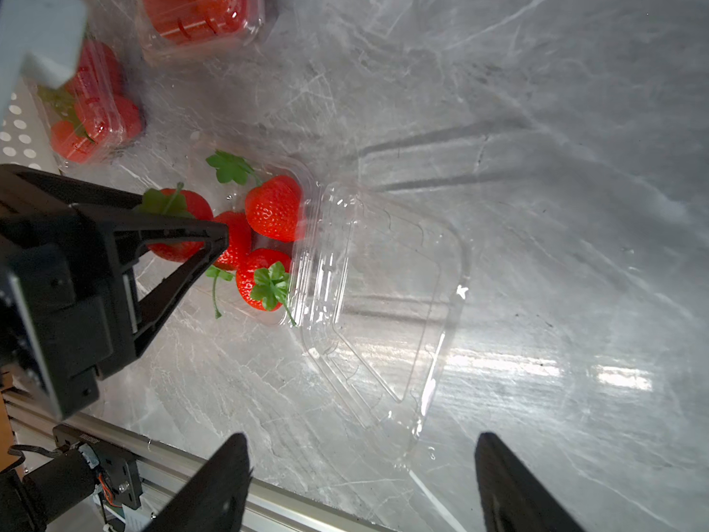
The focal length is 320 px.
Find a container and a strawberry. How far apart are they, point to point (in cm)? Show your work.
Container: pixel (194, 22), depth: about 19.2 cm
Strawberry: pixel (274, 200), depth: about 19.6 cm
Difference across the image: about 10.8 cm
Depth difference = 19.6 - 19.2 = 0.4 cm
Distance = sqrt(difference across the image^2 + depth difference^2) = sqrt(10.8^2 + 0.4^2) = 10.8 cm
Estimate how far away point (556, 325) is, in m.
0.17
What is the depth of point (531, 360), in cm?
17.4
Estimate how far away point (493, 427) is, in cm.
19.0
